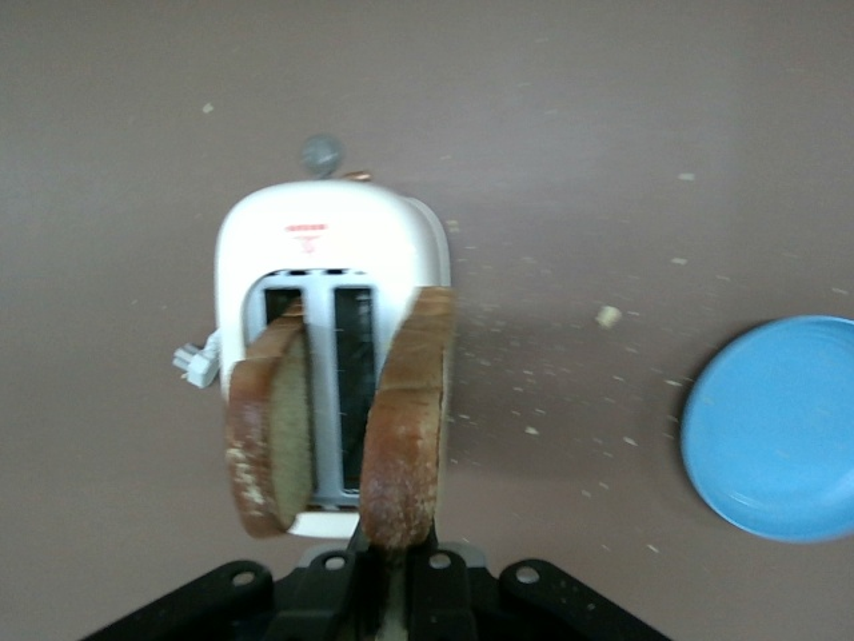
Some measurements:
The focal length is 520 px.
[request] How wide is the held slice where the fingers would close on it, in centimetres?
[reply] 2.0cm or so.
[request] The held slice vs the toaster, which is nearer the lens?
[reply] The held slice is nearer the lens.
